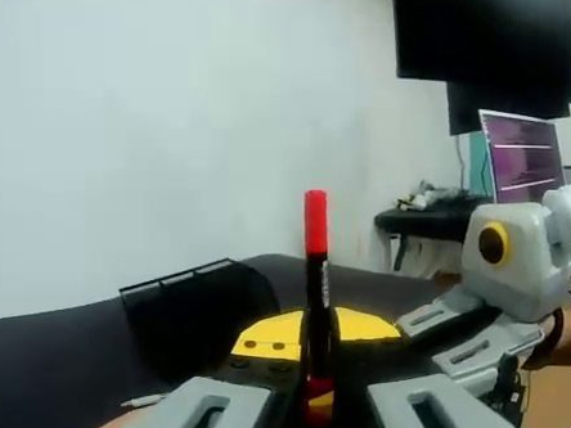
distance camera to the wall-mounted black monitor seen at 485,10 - 309 mm
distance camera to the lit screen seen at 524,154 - 391 mm
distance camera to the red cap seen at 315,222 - 115 mm
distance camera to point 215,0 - 650 mm
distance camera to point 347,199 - 1144 mm
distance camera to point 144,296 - 366 mm
